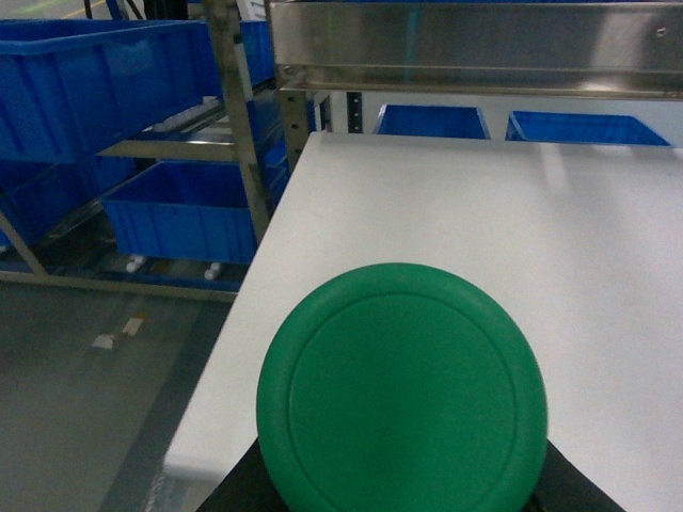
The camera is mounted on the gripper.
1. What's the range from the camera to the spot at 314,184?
About 55.7 cm.
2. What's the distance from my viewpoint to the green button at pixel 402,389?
About 6.4 cm.
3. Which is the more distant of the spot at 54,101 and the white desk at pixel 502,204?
The spot at 54,101.
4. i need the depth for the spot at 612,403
About 31.9 cm.
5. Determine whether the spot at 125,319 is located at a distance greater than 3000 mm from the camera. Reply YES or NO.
NO.
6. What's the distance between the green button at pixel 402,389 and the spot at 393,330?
About 0.9 cm.
